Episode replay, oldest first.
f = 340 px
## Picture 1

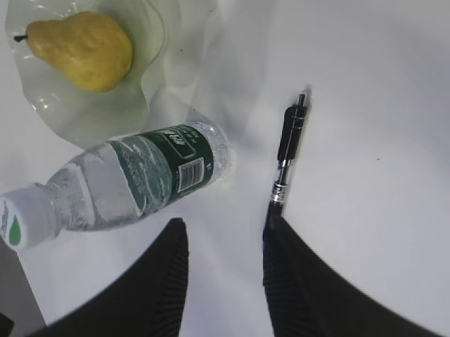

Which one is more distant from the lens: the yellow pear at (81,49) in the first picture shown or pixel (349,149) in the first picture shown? the yellow pear at (81,49) in the first picture shown
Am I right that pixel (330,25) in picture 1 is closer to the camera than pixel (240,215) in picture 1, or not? yes
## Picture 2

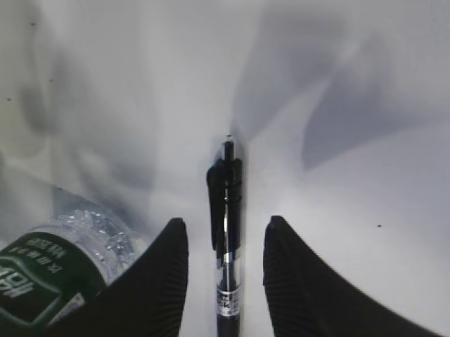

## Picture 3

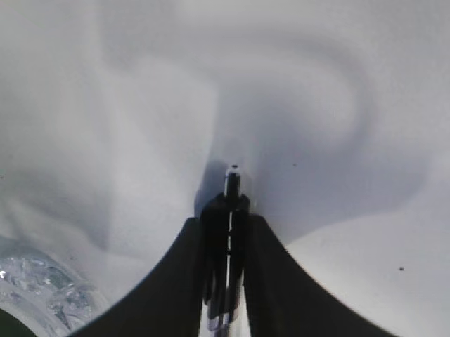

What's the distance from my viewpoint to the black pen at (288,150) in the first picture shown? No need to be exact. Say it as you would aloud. twenty-seven centimetres
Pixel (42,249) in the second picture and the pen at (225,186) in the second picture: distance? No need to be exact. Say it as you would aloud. nine centimetres
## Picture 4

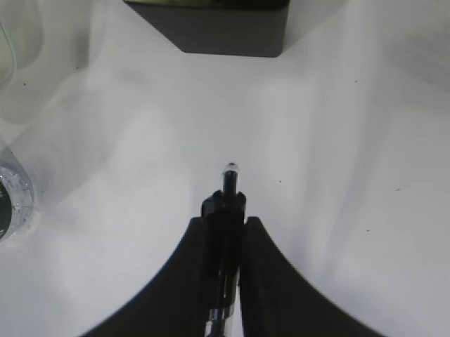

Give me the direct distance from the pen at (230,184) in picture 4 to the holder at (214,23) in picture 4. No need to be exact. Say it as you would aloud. nine centimetres
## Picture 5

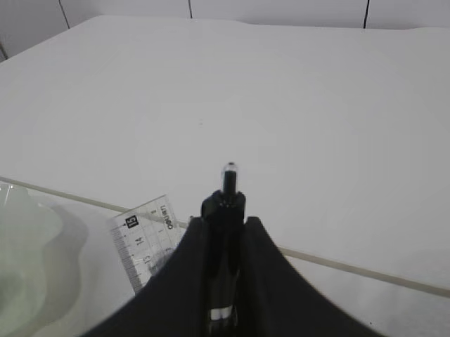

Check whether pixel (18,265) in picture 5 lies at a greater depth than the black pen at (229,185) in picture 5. yes
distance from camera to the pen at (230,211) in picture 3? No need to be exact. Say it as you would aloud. eleven centimetres
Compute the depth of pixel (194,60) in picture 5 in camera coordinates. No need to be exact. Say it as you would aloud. sixty-six centimetres
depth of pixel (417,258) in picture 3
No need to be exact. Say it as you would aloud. eleven centimetres
